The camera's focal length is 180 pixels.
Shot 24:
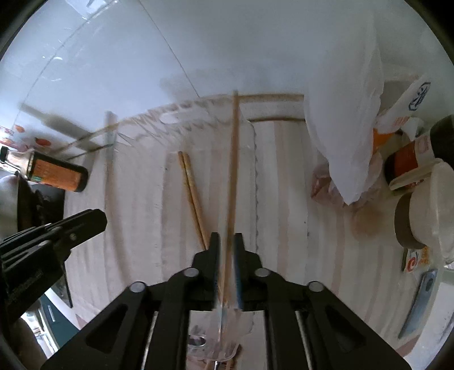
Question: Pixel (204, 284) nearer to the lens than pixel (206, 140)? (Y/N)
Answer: Y

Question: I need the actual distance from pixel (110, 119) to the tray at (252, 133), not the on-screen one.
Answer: The distance of pixel (110, 119) from the tray at (252, 133) is about 248 mm.

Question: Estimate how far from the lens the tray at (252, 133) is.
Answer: The tray at (252, 133) sits 246 mm from the camera.

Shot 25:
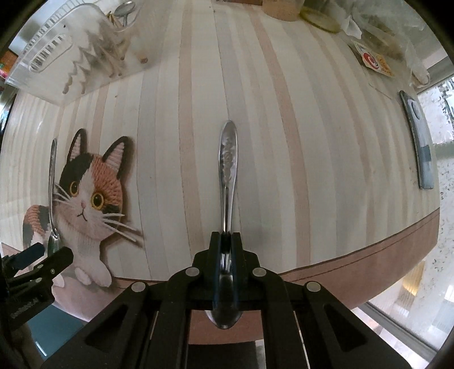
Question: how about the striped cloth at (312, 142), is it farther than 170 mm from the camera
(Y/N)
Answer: N

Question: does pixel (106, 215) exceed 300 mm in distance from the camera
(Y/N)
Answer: N

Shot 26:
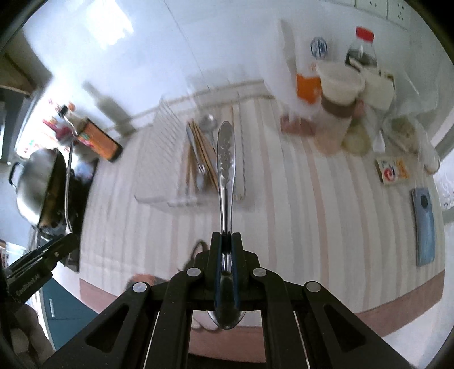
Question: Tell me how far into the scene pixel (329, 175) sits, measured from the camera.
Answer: Pixel (329, 175) lies at roughly 276 mm from the camera.

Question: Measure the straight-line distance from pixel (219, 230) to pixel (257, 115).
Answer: Pixel (219, 230) and pixel (257, 115) sit about 260 mm from each other.

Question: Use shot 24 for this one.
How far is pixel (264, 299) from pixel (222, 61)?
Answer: The distance separating pixel (264, 299) and pixel (222, 61) is roughly 206 mm.

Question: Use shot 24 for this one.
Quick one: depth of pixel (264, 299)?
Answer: Pixel (264, 299) appears at a camera distance of 65 mm.

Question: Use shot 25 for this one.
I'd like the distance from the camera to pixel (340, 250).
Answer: The distance from the camera to pixel (340, 250) is 128 mm.

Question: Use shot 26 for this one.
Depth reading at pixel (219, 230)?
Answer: By my estimate, pixel (219, 230) is 299 mm from the camera.

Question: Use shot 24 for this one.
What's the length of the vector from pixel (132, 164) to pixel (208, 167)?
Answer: Measured in 3D, the distance from pixel (132, 164) to pixel (208, 167) is 151 mm.

